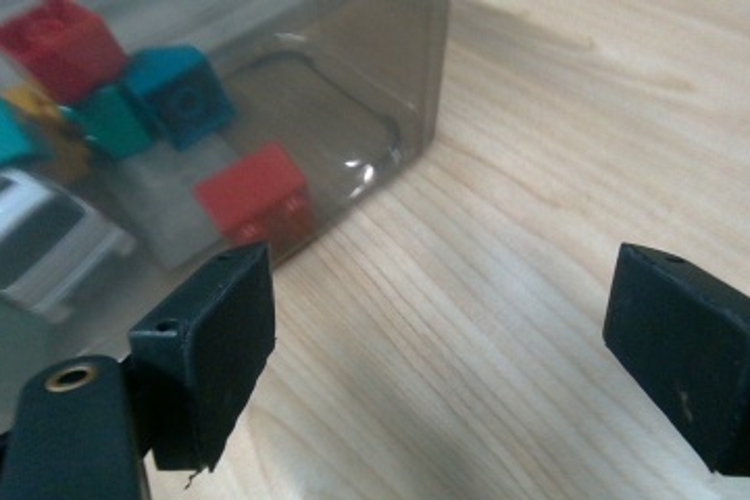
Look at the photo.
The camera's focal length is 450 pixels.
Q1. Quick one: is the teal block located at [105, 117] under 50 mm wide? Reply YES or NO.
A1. YES

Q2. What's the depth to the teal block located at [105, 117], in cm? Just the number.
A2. 18.5

